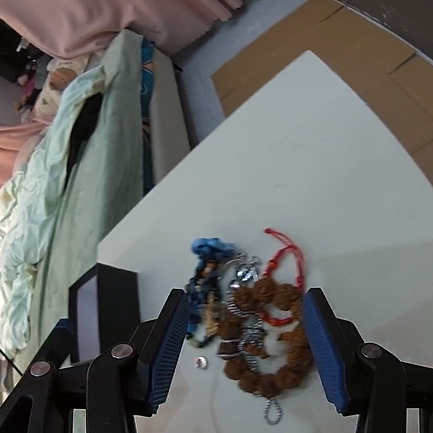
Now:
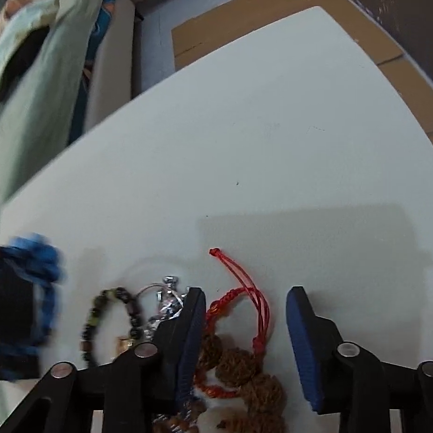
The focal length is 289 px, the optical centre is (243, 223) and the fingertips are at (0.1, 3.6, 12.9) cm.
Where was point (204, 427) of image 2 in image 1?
[269, 345]
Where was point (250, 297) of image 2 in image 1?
[292, 252]
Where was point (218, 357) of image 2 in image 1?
[274, 291]
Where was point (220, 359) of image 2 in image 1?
[276, 291]
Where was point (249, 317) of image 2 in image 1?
[292, 264]
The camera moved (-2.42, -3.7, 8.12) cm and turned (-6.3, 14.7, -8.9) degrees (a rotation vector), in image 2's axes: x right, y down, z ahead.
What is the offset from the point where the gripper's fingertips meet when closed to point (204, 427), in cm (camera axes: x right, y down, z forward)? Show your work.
In image 1: (269, 345)
Lens distortion: too large to triangulate
Depth by eye ≈ 11.6 cm
Right of the camera ≈ -2.0 cm
Down from the camera ≈ 10.1 cm
From the fingertips = (right, down, depth) - fingertips = (-2.0, 10.1, 11.6) - (0.1, 3.6, 12.9) = (-2.1, 6.5, -1.3) cm
Between the fingers? no
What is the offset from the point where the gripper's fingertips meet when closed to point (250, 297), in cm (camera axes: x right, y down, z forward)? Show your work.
In image 1: (292, 252)
Lens distortion: small
Without the rotation = (292, 252) rotated by (6.3, -14.7, 8.9) degrees = (215, 221)
Shift in y = 221 - 297 = -76 px
Pixels from centre = 221 - 223 = -2 px
Depth = (focal length * move down - pixels from centre * move ahead) / shift = (289 * (-3.7) - (-2) * 8.12) / (-76) = (-1069.3 - (-16.24)) / (-76) = -1053.06 / (-76) = 13.9 cm
Right of the camera = (x - centre x) * depth / focal length = (250 - 243) * 13.9 / 289 = 0.3 cm
Down from the camera = (y - centre y) * depth / focal length = (297 - 223) * 13.9 / 289 = 3.6 cm
From the fingertips = (right, down, depth) - fingertips = (0.3, 3.6, 13.9) - (0.1, 3.6, 12.9) = (0.2, 0.0, 1.0) cm
Between the fingers? maybe
